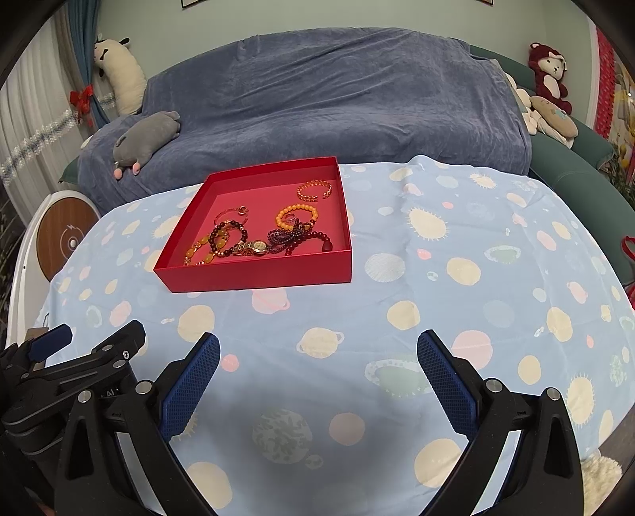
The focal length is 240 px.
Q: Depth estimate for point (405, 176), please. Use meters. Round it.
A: about 0.40 meters
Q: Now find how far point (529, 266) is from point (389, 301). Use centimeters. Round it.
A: about 23 centimeters
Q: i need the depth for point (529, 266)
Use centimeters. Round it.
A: about 26 centimeters
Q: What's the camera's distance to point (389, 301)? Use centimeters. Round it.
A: about 25 centimeters
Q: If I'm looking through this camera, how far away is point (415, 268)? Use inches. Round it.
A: about 11 inches
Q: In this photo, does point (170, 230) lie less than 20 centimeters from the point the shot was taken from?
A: no
